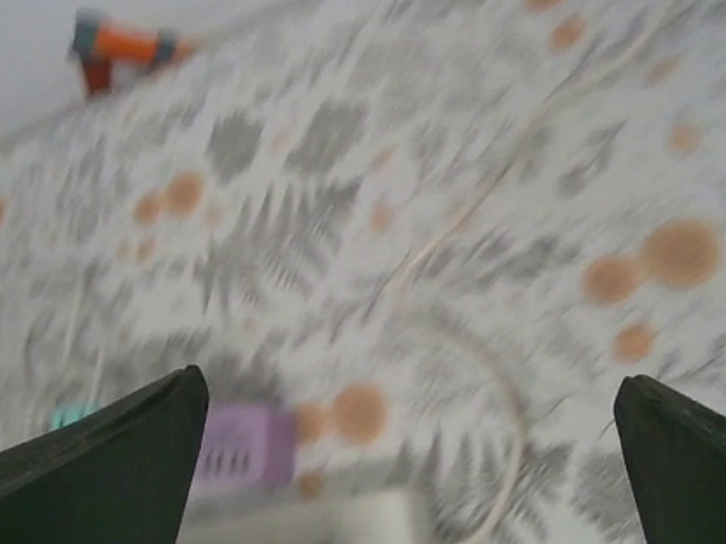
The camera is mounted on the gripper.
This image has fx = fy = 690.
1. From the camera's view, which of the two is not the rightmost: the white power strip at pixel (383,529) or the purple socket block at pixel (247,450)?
the purple socket block
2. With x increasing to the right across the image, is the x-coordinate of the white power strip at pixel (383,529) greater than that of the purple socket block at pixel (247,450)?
yes
